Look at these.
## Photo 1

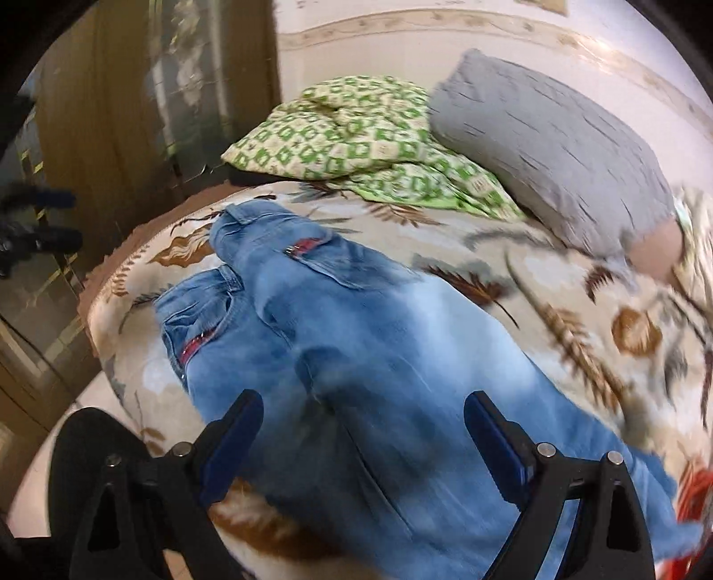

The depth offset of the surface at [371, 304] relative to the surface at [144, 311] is -7.4 centimeters.
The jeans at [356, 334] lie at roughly 19.4 centimeters from the camera.
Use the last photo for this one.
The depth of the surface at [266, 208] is 26.8 centimeters.
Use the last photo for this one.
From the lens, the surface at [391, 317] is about 20.0 centimeters away.
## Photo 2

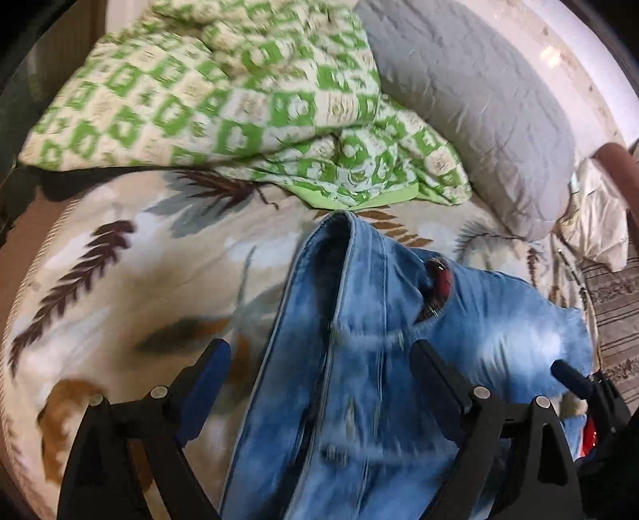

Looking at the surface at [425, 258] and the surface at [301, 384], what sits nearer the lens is the surface at [301, 384].
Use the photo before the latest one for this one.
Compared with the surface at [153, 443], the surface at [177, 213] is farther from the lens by 30.9 centimeters.
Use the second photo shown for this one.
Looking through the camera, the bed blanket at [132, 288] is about 16.4 centimeters away.
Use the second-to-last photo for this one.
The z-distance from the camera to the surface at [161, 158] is 65.3 centimeters.
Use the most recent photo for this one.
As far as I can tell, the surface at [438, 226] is 30.2 centimeters from the camera.
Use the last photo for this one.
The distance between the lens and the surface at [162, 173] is 21.7 centimeters.
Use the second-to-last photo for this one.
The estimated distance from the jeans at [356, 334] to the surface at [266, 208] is 17.9 centimeters.
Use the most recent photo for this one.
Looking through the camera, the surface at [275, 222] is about 22.8 centimeters away.
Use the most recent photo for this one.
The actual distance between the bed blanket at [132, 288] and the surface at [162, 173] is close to 13.6 centimeters.
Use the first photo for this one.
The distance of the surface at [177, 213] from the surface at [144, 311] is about 33.5 centimeters.
